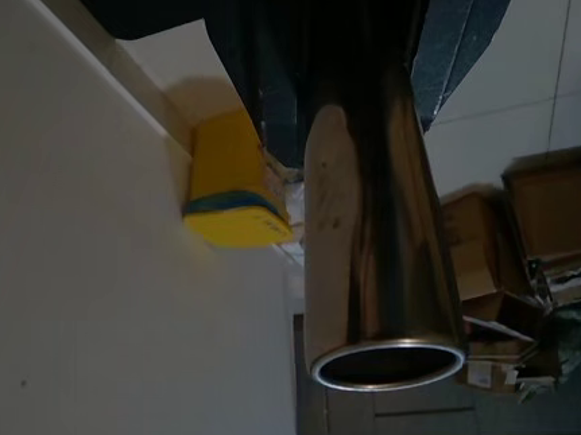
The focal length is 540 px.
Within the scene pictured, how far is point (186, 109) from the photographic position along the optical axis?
41.89 inches

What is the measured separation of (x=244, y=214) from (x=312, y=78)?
2.996 feet

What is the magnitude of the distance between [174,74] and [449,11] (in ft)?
3.167

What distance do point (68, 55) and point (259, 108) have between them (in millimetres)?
826

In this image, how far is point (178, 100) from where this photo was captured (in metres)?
1.039

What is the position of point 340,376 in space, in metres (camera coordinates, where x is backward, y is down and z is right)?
(-0.074, 0.022, 0.007)

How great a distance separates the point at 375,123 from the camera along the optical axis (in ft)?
0.217

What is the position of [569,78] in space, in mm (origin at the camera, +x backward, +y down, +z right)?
(-1023, -271, 544)

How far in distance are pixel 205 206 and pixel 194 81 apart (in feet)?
0.775

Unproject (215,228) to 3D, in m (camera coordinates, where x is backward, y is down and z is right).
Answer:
(-1.028, 0.021, -0.145)

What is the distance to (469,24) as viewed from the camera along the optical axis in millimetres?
71

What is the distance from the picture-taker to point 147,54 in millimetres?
931

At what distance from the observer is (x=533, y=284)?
1.299 m

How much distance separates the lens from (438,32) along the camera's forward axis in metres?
0.072

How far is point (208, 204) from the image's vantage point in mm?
999

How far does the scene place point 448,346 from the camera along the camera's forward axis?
6.4 cm

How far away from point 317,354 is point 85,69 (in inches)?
34.26
